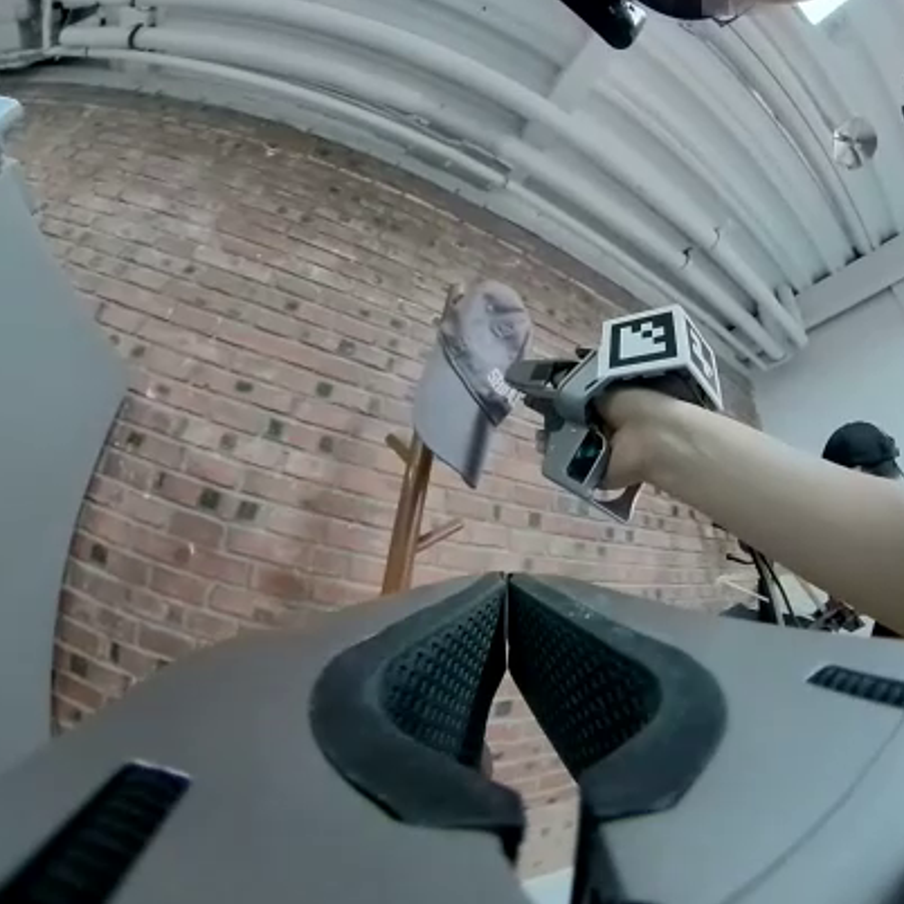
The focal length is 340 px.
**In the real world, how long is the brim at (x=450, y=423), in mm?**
116 millimeters

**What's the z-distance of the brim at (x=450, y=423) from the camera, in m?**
0.333 meters

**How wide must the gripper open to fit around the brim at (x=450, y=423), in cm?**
6.6 centimeters

